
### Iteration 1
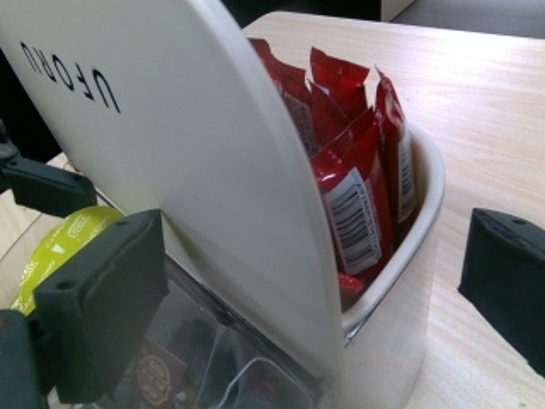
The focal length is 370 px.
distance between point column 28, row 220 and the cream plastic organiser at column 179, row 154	0.39 meters
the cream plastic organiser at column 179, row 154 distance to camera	0.07 meters
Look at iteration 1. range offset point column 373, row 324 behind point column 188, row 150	0.02 meters

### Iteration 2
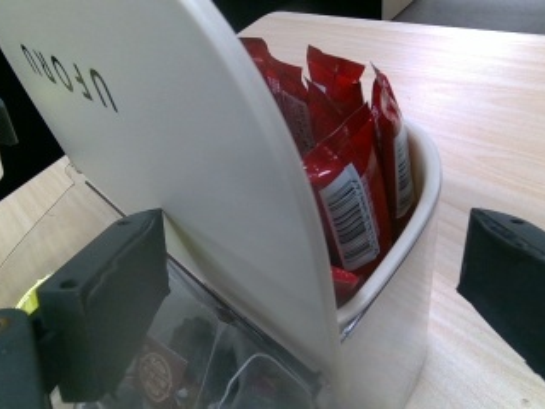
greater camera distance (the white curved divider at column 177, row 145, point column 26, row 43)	point column 26, row 43

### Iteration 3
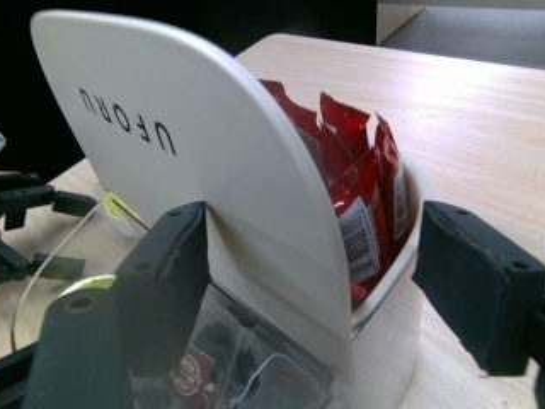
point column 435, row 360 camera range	0.21 meters
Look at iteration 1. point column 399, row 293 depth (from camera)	0.10 meters
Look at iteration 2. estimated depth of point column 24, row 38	0.09 meters
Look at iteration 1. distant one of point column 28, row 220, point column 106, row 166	point column 28, row 220
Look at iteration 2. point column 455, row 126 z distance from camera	0.30 meters
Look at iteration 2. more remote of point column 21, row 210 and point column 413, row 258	point column 21, row 210
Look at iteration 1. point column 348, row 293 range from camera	0.08 meters
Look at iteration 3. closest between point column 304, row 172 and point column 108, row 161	point column 304, row 172
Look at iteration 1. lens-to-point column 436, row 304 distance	0.21 meters
